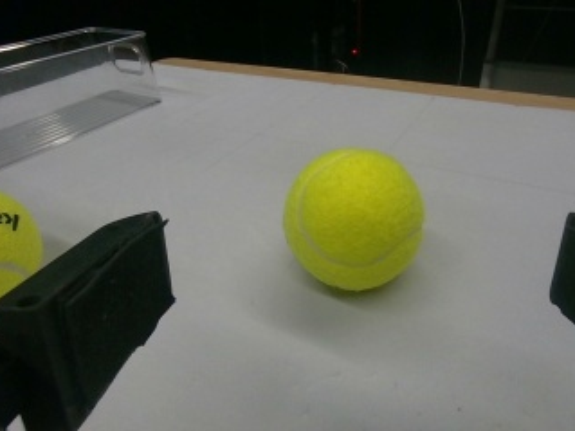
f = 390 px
The width across the tennis ball at (352, 213) works out to 0.06 meters.
The tennis ball at (352, 213) sits 0.16 meters from the camera.
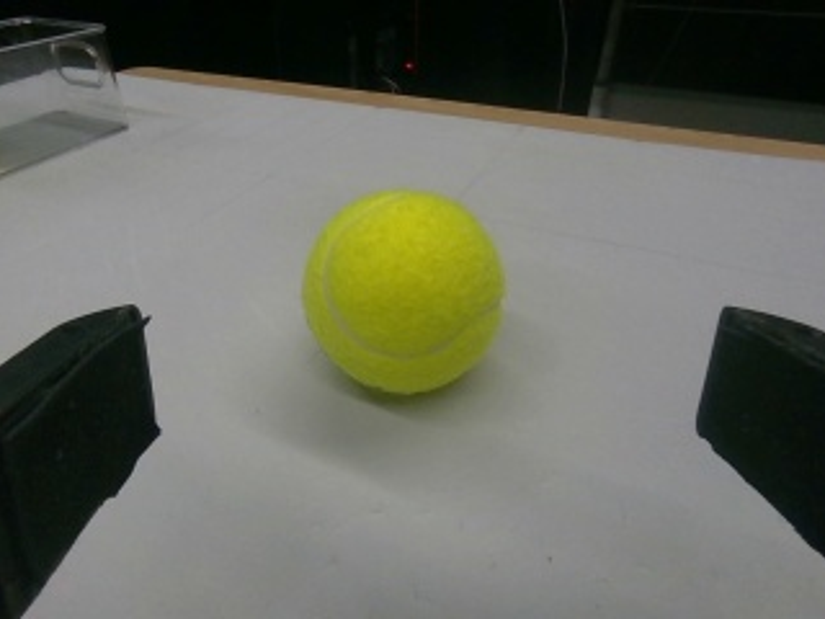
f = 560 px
The tennis ball at (403, 279) sits 0.16 meters from the camera.
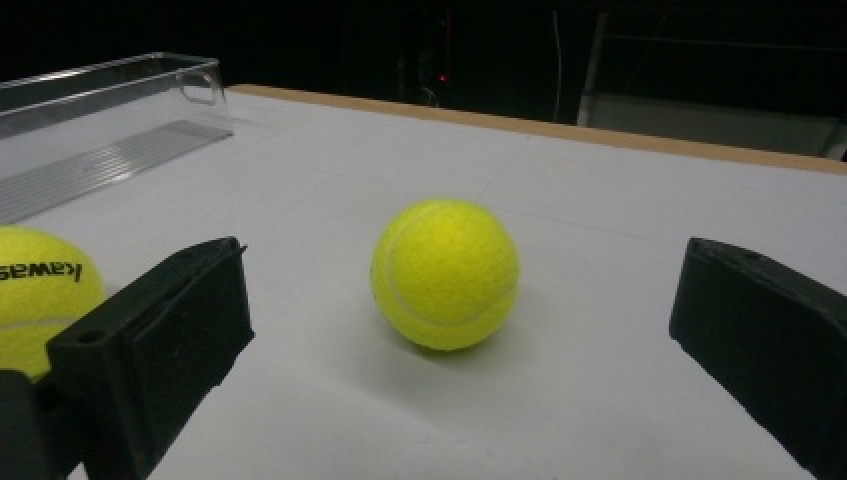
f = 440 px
The tennis ball at (446, 265) sits 0.16 meters from the camera.
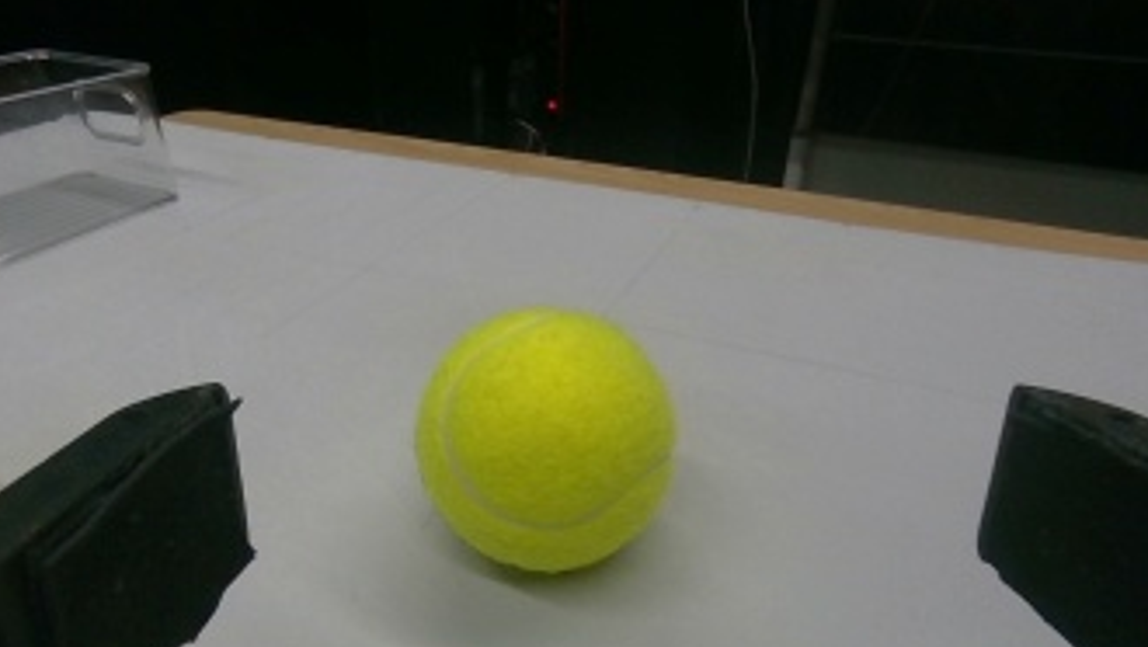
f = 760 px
The tennis ball at (547, 429) sits 0.16 meters from the camera.
